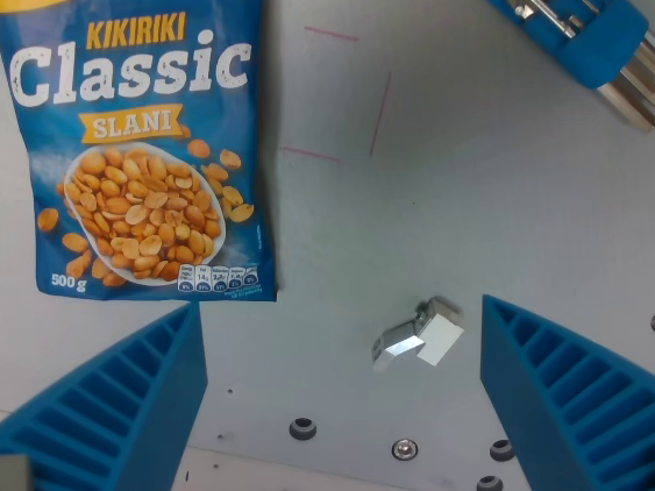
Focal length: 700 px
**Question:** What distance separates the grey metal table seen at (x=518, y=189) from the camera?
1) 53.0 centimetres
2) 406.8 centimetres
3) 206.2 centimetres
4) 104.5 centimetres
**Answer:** 1

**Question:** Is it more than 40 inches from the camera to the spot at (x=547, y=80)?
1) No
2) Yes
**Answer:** 1

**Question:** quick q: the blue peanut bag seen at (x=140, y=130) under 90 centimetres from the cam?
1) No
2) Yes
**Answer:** 2

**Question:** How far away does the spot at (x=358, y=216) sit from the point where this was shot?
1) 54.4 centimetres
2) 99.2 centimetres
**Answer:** 1

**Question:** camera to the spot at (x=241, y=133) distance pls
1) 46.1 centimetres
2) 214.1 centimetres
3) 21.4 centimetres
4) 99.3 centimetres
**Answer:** 1

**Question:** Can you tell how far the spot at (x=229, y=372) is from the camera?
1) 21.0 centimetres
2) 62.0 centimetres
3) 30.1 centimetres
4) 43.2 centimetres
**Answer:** 2

